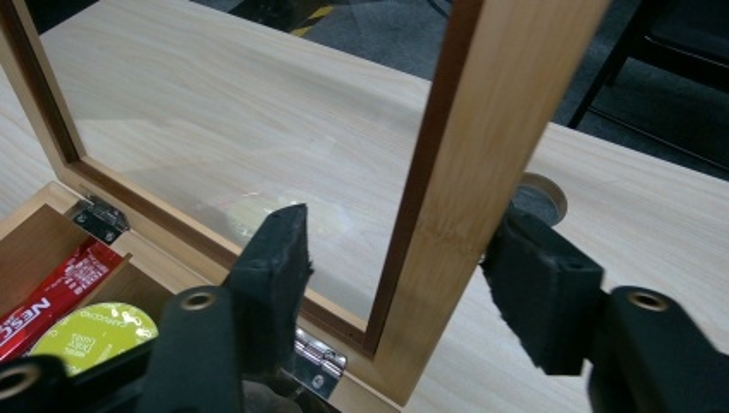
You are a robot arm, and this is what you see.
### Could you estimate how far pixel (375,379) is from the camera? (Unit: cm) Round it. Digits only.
15

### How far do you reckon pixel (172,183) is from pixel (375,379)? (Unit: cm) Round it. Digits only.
24

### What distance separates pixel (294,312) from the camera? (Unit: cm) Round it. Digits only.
9

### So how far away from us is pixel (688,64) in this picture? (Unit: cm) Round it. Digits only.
71

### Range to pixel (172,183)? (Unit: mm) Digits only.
303

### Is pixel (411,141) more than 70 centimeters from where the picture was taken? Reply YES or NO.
NO

